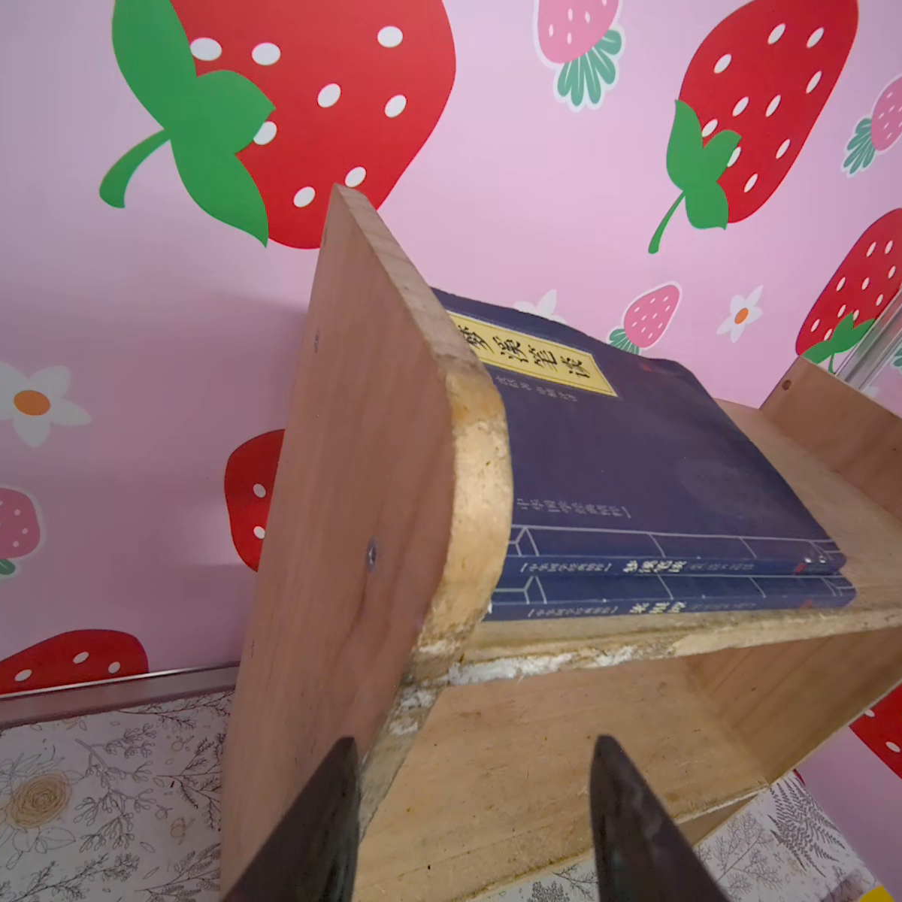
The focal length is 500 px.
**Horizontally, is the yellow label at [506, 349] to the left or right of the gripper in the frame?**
right

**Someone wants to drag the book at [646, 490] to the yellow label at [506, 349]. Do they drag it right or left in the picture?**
left

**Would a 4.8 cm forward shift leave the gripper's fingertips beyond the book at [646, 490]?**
No

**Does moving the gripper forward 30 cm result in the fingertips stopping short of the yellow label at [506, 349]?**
No

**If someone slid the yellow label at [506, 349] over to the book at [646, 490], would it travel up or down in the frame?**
down

